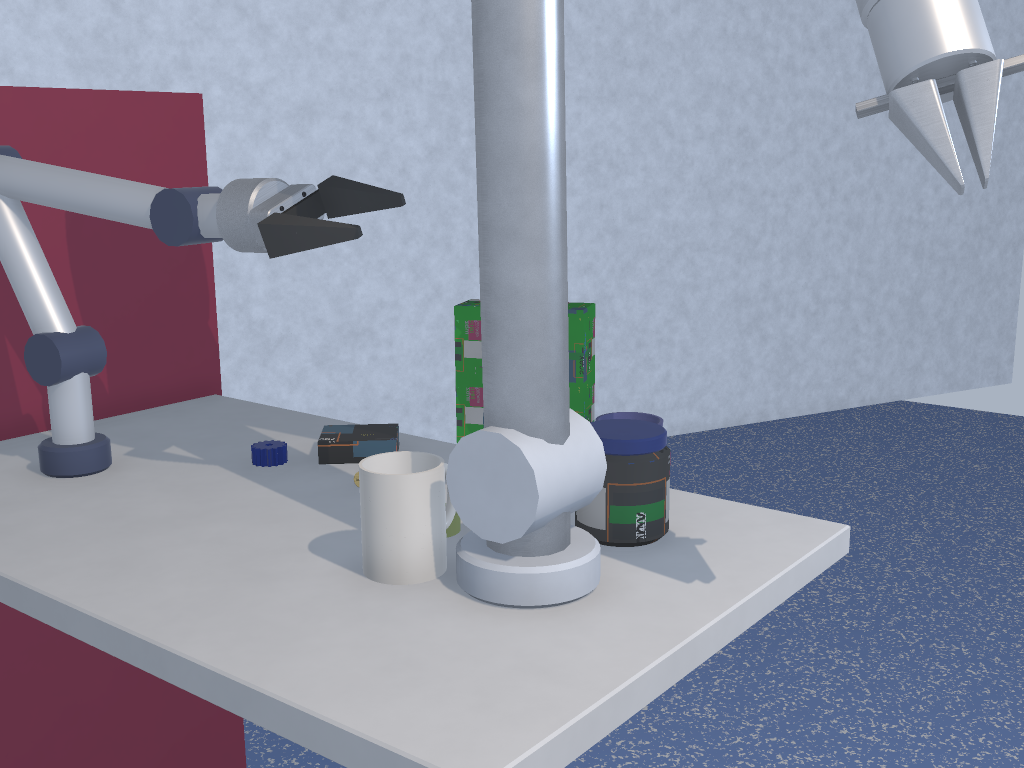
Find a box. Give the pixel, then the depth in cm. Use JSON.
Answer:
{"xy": [356, 442], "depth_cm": 127.6}

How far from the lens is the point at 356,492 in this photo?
3.853ft

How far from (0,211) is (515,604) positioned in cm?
76.1

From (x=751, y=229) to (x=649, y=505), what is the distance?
397.4cm

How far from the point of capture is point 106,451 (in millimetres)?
1258

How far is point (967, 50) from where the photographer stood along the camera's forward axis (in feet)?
2.160

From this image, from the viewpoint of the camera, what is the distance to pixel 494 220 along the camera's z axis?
84.3 centimetres

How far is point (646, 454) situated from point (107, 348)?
2.776ft

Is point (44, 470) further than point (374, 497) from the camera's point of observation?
Yes

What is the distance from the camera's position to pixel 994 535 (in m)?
3.544

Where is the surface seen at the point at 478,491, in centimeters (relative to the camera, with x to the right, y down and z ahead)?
(-2.7, 8.6, 88.0)

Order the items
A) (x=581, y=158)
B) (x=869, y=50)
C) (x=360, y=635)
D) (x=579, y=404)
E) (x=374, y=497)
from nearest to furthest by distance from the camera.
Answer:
(x=360, y=635) < (x=374, y=497) < (x=579, y=404) < (x=581, y=158) < (x=869, y=50)

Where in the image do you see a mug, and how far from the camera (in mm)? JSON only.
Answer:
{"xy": [404, 517], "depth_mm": 913}

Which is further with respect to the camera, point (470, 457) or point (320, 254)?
point (320, 254)

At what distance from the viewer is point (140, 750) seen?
162.1cm

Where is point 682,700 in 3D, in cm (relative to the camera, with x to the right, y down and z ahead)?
(38.8, 72.0, 251.0)

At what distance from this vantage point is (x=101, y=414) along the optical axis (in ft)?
4.930

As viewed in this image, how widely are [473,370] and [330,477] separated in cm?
21.7

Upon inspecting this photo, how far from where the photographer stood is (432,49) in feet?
12.997
